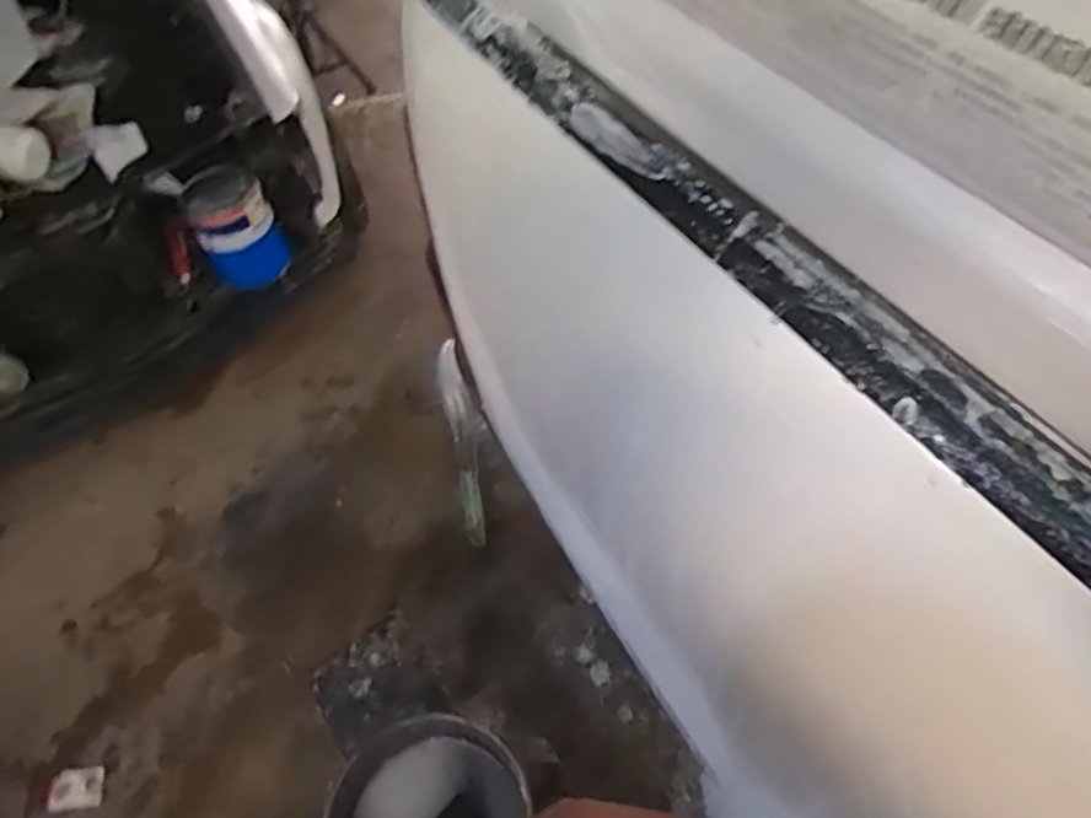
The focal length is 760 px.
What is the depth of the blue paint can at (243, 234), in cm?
168.3
